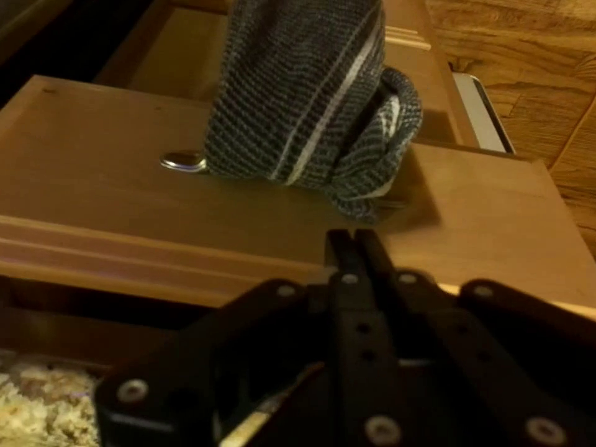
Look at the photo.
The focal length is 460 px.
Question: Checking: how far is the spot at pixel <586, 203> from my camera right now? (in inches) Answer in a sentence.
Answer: The distance between the lens and the spot at pixel <586, 203> is 48.1 in.

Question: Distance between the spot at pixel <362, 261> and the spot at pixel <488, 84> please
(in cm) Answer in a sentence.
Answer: The Euclidean distance from the spot at pixel <362, 261> to the spot at pixel <488, 84> measures 101.8 cm.

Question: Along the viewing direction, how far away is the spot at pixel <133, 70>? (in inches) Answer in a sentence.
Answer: The camera sees the spot at pixel <133, 70> at a depth of 17.0 in.

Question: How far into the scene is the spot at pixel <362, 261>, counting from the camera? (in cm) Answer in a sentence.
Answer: Along the camera's viewing axis, the spot at pixel <362, 261> is 14.6 cm out.

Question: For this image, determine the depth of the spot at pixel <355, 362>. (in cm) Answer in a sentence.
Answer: Measured from the camera, the spot at pixel <355, 362> is 8.7 cm away.

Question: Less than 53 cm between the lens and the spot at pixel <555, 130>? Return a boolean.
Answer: false

